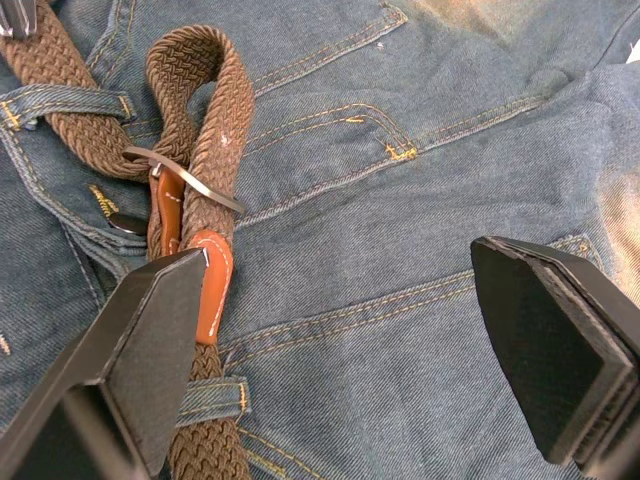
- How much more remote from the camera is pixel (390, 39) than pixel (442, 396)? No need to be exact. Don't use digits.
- Eight centimetres.
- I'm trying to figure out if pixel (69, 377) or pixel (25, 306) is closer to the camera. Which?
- Pixel (69, 377).
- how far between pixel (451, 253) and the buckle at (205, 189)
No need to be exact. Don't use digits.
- Twelve centimetres.
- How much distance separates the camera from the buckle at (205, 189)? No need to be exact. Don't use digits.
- Fourteen centimetres.
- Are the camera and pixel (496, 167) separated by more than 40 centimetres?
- No.
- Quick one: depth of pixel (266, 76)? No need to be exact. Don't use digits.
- Twenty-two centimetres.
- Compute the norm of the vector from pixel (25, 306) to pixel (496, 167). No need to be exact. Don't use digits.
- Twenty-two centimetres.
